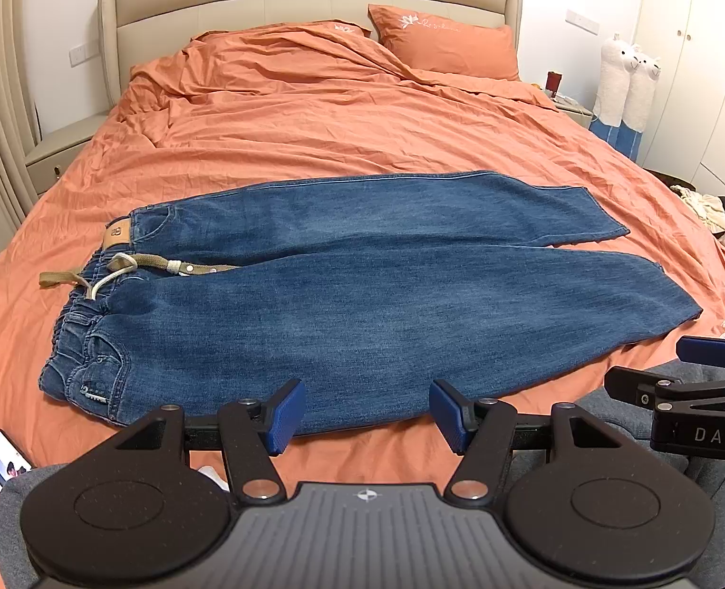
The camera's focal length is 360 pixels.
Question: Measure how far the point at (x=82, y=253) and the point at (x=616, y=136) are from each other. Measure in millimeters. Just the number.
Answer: 2393

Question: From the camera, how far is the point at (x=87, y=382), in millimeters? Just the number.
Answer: 264

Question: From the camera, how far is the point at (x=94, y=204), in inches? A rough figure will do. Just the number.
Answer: 19

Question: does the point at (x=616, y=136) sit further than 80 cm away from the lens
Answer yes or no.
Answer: yes

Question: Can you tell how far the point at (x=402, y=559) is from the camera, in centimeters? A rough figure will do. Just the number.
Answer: 4

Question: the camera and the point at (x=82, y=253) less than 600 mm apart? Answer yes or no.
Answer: yes

